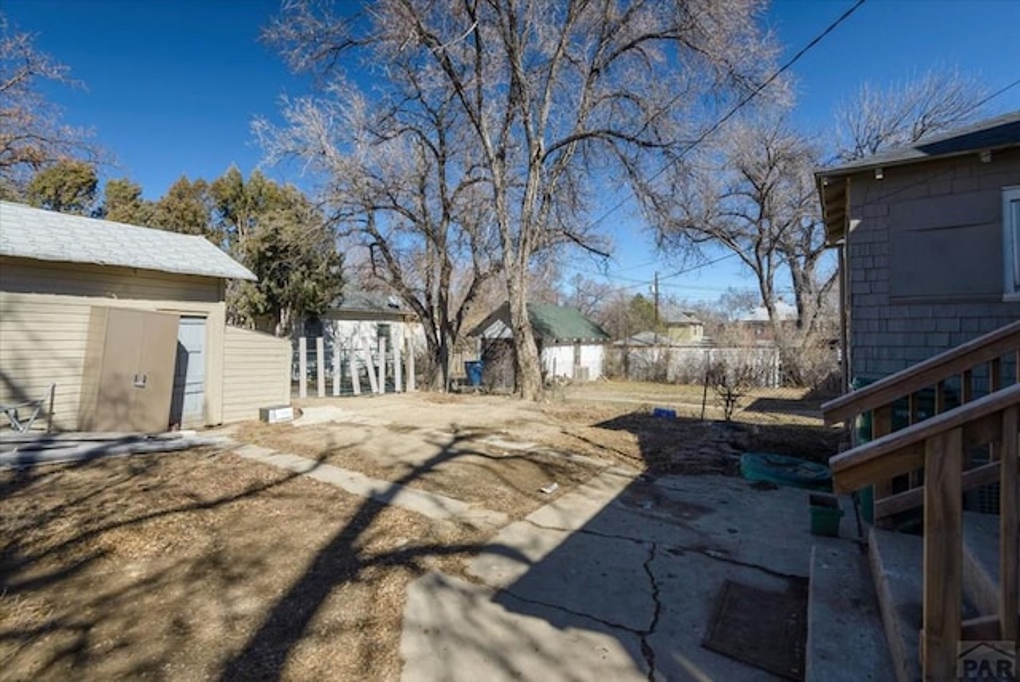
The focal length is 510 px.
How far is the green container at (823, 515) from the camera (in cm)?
401.2
